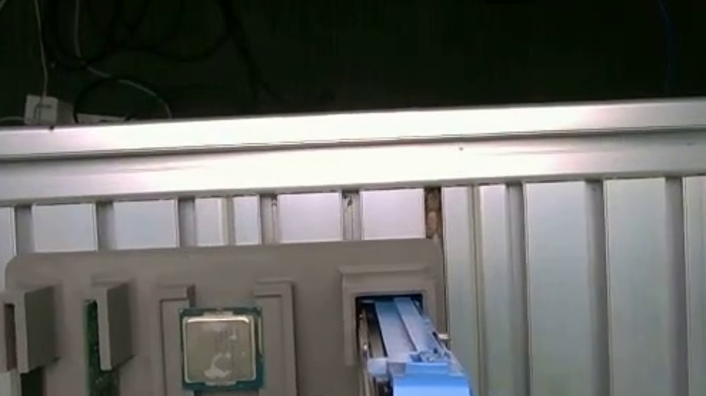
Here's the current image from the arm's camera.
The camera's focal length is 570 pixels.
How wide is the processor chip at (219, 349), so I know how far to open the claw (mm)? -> Roughly 35 mm.
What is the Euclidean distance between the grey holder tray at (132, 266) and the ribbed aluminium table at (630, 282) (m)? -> Roughly 0.238 m.
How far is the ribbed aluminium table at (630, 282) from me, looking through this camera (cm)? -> Roughly 27.4 cm.
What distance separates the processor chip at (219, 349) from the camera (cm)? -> Roughly 25.1 cm.
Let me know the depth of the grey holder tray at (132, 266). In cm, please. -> Roughly 26.0 cm.
